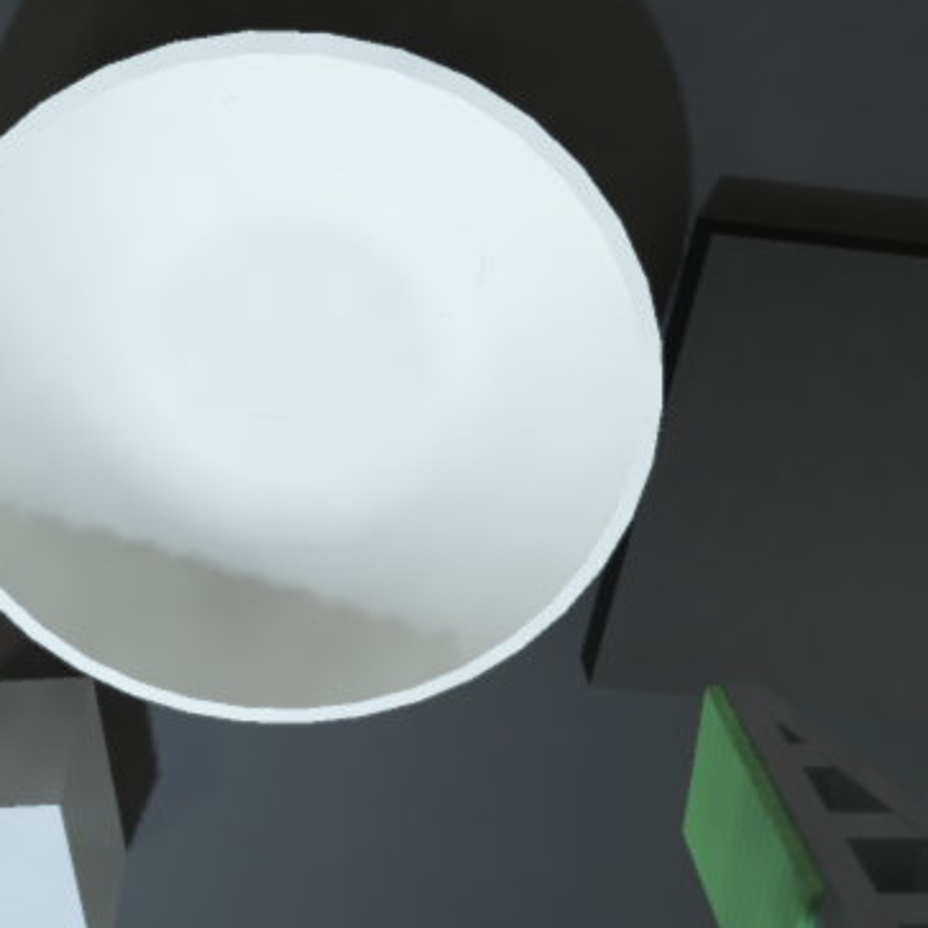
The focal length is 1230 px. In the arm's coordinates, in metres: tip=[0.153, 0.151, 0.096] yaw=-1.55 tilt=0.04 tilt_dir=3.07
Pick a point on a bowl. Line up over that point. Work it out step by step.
Bowl: pixel (279, 377)
Spot straight below the gripper: (311, 332)
Gap right in the image ≈ -0.005 m
Gap up in the image ≈ -0.009 m
Image right, in the arm's axes = (cos(yaw), sin(yaw)) = (cos(-1.55), sin(-1.55)) = (0.021, -1.000)
Image up, in the arm's axes = (-sin(yaw), cos(yaw)) = (1.000, 0.021)
Move = gap right · image right + gap up · image up = -0.005 · (0.021, -1.000) + (-0.009) · (1.000, 0.021) = (-0.009, 0.005) m
Goal = tip + move = (0.153, 0.151) + (-0.009, 0.005) = (0.144, 0.156) m
Distance to move = √((-0.009)² + 0.005²) = 0.010 m
Lined up before moving (within 0.02 m)? 0.010 < 0.02, so yes
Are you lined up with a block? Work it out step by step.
Block: pixel (31, 839)
Spot straight below the gripper: (311, 332)
Gap right in the image ≈ -0.051 m
Gap up in the image ≈ -0.088 m
Image right, in the arm's axes = (cos(yaw), sin(yaw)) = (cos(-1.55), sin(-1.55)) = (0.021, -1.000)
Image up, in the arm's axes = (-sin(yaw), cos(yaw)) = (1.000, 0.021)
Move = gap right · image right + gap up · image up = -0.051 · (0.021, -1.000) + (-0.088) · (1.000, 0.021) = (-0.089, 0.049) m
Goal = tip + move = (0.153, 0.151) + (-0.089, 0.049) = (0.064, 0.200) m
Distance to move = √((-0.089)² + 0.049²) = 0.102 m
Lined up (within 0.02 m)? 0.102 ≥ 0.02, so no
